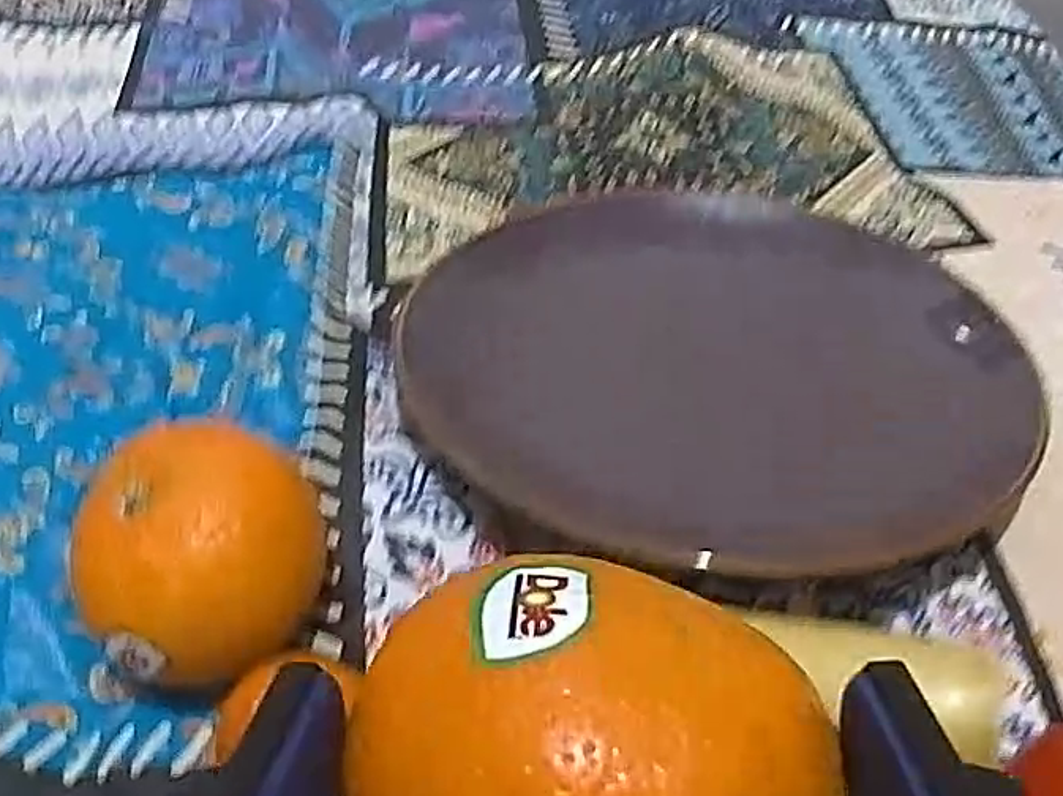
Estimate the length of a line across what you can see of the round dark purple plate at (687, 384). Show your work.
Physical size ≈ 18.8 cm
Edge pixels: (397, 354), (1045, 413)
Size in the image = √((1045 − 397)² + (413 − 354)²) = 651 px
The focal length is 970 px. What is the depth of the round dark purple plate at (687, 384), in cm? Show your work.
Depth = focal length × physical size ÷ size in the image = 970 × 18.8 ÷ 651 = 28.0 cm
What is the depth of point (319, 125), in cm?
37.8
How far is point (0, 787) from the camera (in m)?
0.179
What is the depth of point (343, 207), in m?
0.341
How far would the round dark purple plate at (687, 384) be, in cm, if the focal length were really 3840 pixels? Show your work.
Depth = focal length × physical size ÷ size in the image = 3840 × 18.8 ÷ 651 = 110.9 cm
